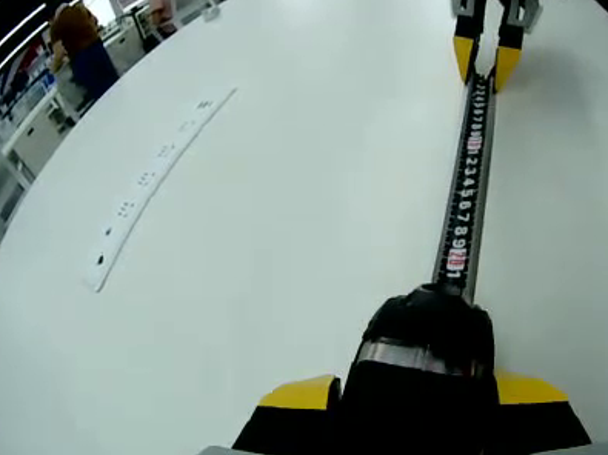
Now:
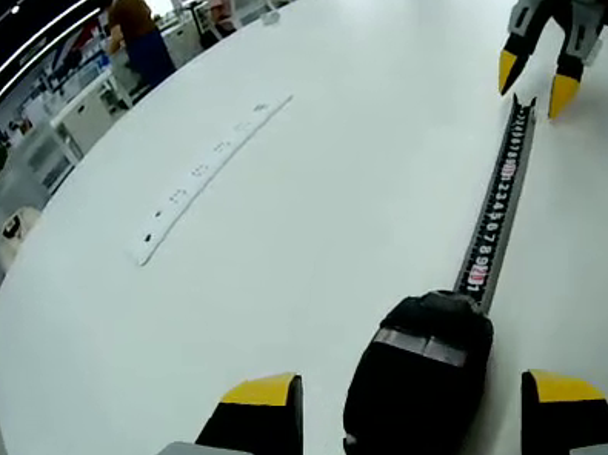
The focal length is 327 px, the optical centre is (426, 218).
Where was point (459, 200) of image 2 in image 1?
[424, 181]
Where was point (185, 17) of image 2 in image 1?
[127, 24]
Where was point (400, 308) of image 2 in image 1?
[384, 313]
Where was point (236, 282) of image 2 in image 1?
[195, 297]
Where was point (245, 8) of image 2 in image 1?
[186, 8]
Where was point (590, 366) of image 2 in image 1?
[586, 343]
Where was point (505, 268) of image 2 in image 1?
[482, 248]
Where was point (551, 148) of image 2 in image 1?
[509, 118]
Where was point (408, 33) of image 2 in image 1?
[353, 14]
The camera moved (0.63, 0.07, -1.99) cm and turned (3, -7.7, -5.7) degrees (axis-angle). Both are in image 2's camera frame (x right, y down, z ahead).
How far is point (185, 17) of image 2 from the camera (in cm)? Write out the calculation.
In image 1: (127, 24)
Lens distortion: too large to triangulate
Depth by eye: about 217.9 cm
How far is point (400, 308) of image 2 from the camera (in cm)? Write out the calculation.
In image 1: (384, 313)
Lens distortion: small
With the camera's turn undone = (384, 313) rotated by (-3, 7.7, 5.7) degrees = (418, 328)
Shift in y = 328 - 308 = 20 px
Pixels from centre = 328 - 218 = 110 px
Depth = (focal length * move down - pixels from centre * move ahead) / shift = (327 * 0.07 - 110 * (-1.99)) / 20 = (22.89 - (-218.9)) / 20 = 241.79 / 20 = 12.1 cm
